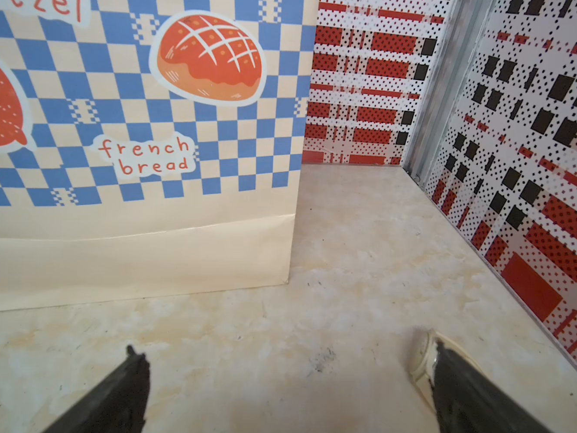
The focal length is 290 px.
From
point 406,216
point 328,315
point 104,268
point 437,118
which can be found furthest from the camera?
point 437,118

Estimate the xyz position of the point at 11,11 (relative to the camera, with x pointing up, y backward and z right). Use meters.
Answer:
(0.080, -0.120, -0.115)

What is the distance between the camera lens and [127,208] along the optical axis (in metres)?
0.188

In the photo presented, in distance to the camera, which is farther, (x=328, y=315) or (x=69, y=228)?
(x=328, y=315)

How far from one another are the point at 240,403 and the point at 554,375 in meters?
0.236

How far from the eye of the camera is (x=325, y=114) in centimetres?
46.8

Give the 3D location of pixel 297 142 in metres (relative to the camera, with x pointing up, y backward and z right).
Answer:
(0.046, -0.192, 0.006)

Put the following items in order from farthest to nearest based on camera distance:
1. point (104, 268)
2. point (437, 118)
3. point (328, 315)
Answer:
1. point (437, 118)
2. point (328, 315)
3. point (104, 268)

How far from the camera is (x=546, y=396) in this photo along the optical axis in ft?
0.686

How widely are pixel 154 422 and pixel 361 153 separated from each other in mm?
452

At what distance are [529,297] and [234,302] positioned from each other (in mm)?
334

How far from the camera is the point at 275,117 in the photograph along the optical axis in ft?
0.585

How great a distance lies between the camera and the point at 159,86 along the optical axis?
151mm

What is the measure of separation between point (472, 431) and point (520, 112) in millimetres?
393

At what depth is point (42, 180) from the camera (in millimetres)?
165

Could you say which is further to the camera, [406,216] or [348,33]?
[348,33]

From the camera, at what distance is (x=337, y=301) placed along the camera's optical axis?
25.9 cm

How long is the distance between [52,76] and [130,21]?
0.045 m

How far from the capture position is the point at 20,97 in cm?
13.9

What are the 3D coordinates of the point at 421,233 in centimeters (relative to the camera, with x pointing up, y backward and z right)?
(-1.9, -34.5, 15.8)

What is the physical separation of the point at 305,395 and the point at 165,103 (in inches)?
7.50

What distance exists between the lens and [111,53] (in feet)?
0.449

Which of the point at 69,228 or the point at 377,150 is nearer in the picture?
the point at 69,228
